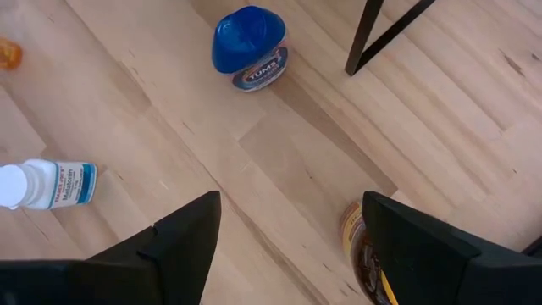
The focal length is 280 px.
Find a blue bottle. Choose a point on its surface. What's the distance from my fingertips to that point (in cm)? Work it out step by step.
Where the fingertips would meet: at (295, 200), depth ≈ 10.9 cm
Blue bottle: at (249, 43), depth ≈ 22.2 cm
Ahead = object depth - fingertip depth = 22.2 - 10.9 = 11.3 cm
Right of the fingertips ≈ -2.6 cm
Down from the fingertips ≈ -10.8 cm
Total distance = sqrt(ahead^2 + right^2 + down^2) = sqrt(11.3^2 + (-2.6)^2 + (-10.8)^2) = 15.8 cm
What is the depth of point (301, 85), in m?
0.30
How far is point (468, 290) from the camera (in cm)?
5.8
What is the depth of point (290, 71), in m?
0.30
